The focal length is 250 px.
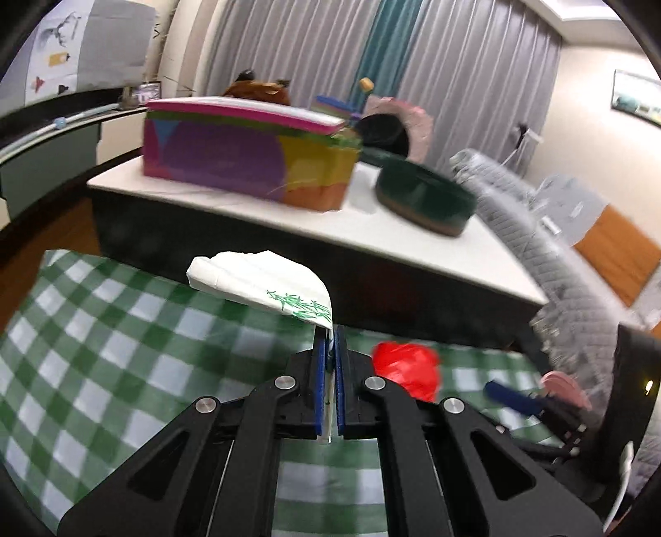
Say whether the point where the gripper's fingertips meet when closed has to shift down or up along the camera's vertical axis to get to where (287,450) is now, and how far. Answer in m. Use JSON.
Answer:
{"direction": "down", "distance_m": 0.098}

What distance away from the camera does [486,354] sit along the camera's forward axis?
0.279 meters

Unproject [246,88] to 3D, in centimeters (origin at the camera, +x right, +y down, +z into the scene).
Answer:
(-11.9, -25.8, 28.1)

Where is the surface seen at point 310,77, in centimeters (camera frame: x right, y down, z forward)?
(-15.4, -150.4, 156.8)

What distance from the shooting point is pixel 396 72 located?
145.5 centimetres

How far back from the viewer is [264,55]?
4.699 feet

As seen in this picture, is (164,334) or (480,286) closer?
(164,334)

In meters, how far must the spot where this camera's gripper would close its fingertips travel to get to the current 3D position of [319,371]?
0.045

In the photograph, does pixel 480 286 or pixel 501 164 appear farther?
pixel 501 164

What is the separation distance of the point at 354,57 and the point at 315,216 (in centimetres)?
200.0

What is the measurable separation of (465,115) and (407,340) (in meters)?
2.189

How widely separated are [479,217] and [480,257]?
3.680ft

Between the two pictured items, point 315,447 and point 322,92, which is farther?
point 322,92

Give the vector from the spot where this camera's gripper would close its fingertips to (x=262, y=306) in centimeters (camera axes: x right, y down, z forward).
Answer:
(-3.0, -1.9, -2.3)

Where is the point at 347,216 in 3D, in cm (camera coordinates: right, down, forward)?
(1.6, -5.2, 24.7)

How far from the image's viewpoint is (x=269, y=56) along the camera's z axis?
1.445 meters

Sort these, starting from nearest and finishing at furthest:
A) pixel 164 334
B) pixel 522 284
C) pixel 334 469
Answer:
pixel 334 469, pixel 164 334, pixel 522 284

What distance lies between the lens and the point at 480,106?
1.537 meters

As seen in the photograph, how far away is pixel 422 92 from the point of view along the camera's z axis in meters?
1.571

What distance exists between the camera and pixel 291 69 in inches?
60.20

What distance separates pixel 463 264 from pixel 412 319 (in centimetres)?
7.9

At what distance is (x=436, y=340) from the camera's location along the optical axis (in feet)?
0.901

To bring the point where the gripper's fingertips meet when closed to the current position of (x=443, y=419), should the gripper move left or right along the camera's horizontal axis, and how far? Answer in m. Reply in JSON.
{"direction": "right", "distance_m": 0.032}

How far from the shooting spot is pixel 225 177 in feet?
0.707

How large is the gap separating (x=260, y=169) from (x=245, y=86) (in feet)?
0.640

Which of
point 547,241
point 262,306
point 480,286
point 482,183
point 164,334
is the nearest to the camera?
point 262,306

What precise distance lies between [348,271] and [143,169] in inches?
9.86
